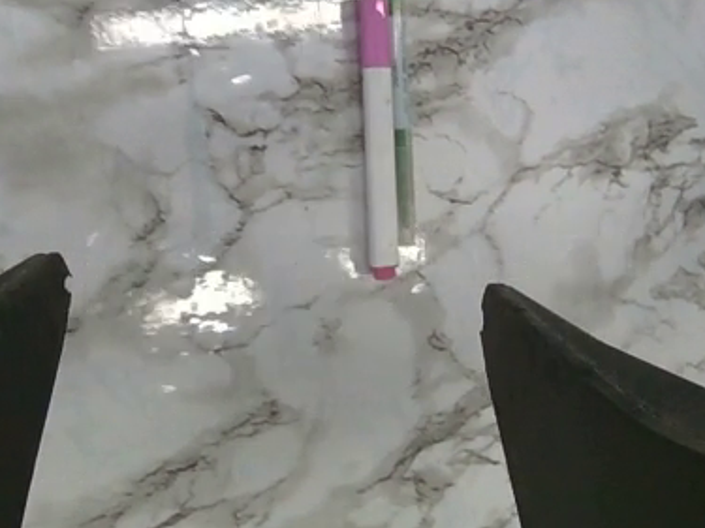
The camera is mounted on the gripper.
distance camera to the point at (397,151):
33 centimetres.
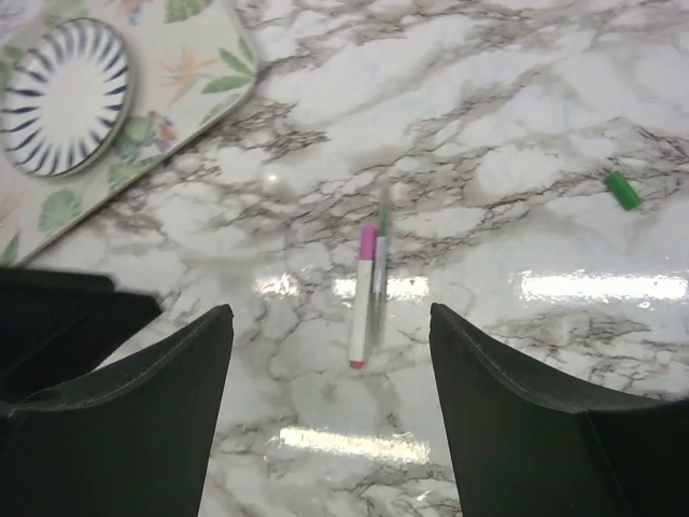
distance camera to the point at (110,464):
7 centimetres.
